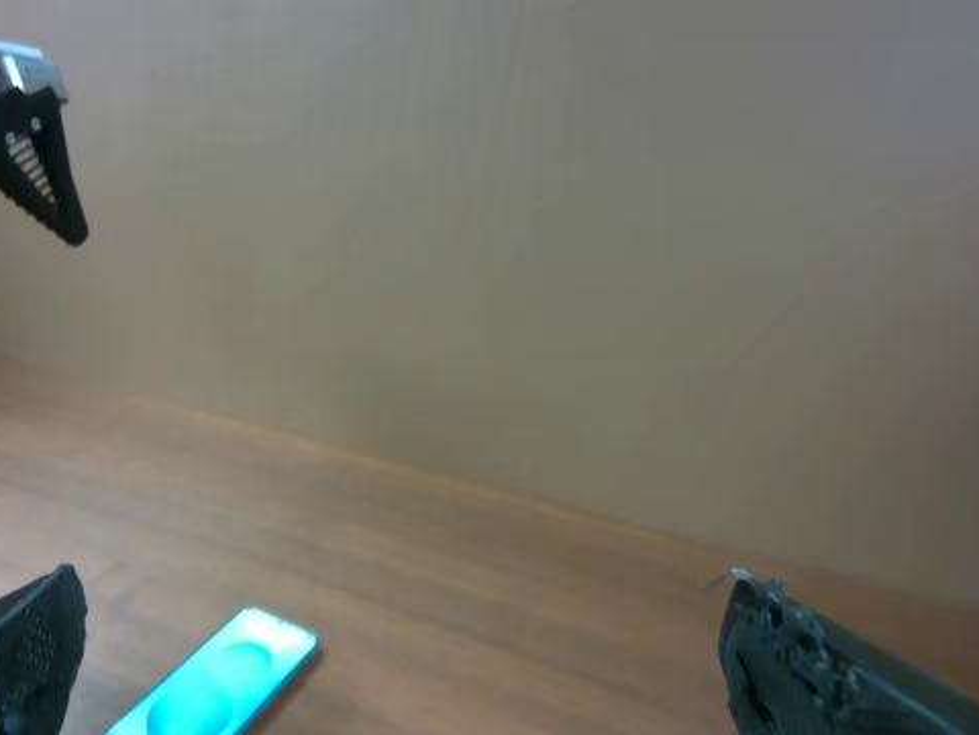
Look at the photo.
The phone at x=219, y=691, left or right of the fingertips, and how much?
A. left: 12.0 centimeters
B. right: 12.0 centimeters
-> A
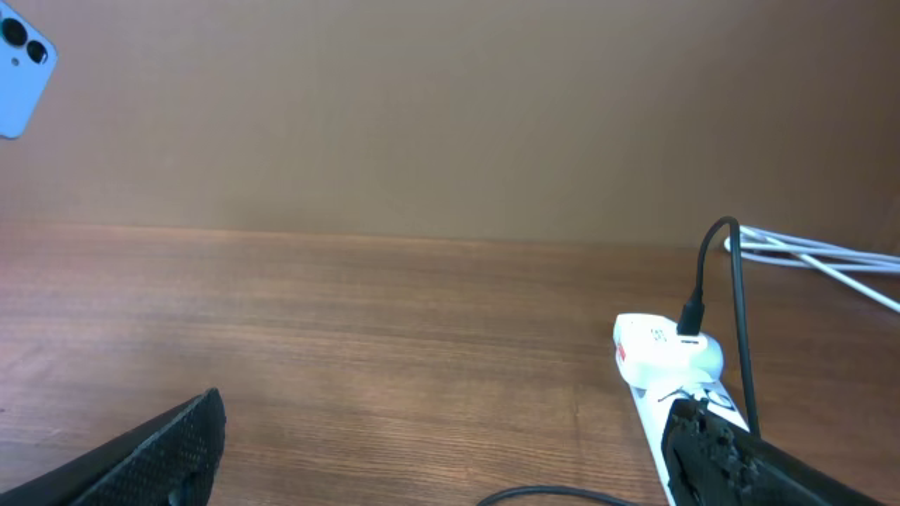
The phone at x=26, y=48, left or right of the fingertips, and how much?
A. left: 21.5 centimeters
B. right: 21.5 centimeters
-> A
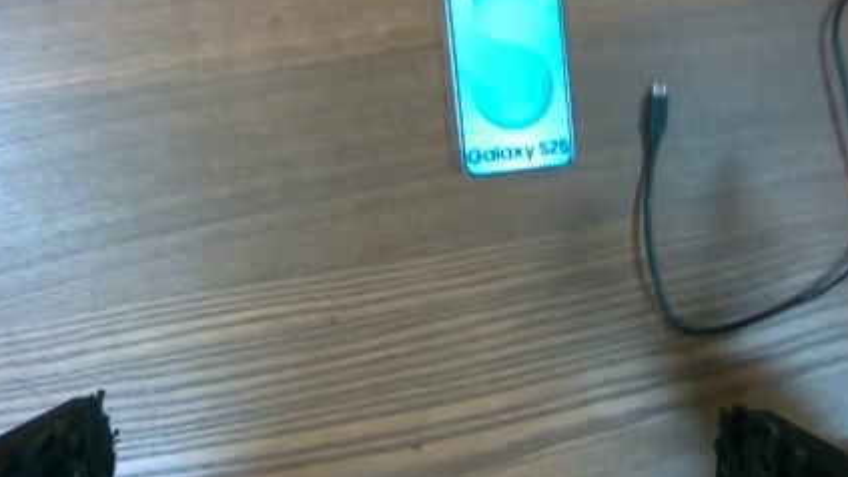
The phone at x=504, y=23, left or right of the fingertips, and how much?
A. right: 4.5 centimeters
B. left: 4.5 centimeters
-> A
